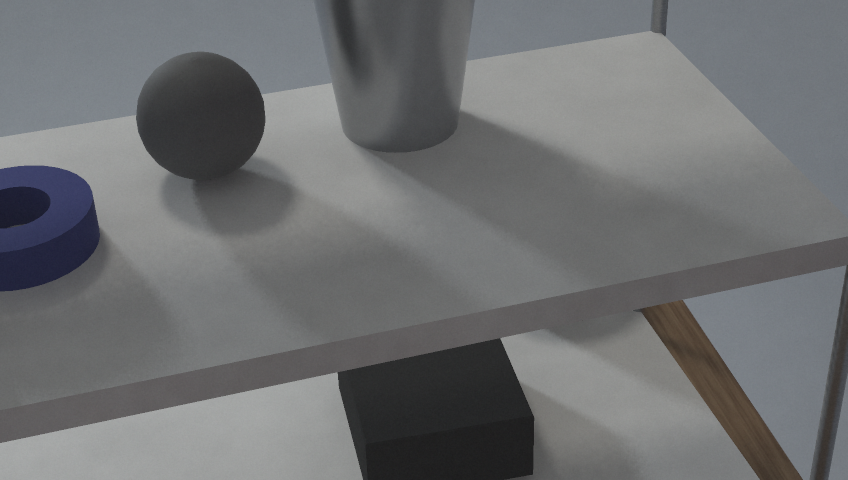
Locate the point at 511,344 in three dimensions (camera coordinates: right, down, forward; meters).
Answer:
(0.051, 0.061, 0.825)

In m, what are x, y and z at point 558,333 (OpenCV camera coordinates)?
(0.080, 0.055, 0.832)

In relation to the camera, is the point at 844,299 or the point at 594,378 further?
the point at 594,378

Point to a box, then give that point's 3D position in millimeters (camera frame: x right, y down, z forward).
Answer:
(440, 416), at (8, 90, 713)

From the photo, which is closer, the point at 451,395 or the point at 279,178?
the point at 279,178

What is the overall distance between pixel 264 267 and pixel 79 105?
199.7 cm

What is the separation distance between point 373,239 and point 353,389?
0.533 ft

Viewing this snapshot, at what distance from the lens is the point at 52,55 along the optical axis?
2.648 meters

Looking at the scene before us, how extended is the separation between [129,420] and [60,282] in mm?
224

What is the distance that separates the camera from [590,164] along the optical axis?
0.635 meters

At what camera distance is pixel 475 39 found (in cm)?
265.2

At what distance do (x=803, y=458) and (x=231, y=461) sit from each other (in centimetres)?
110.8

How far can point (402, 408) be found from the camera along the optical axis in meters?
0.719

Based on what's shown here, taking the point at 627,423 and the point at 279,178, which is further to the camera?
the point at 627,423

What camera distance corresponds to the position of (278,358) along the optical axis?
0.531 m

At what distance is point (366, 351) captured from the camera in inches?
21.32

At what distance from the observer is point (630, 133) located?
0.657 meters

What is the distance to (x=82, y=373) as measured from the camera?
20.59 inches
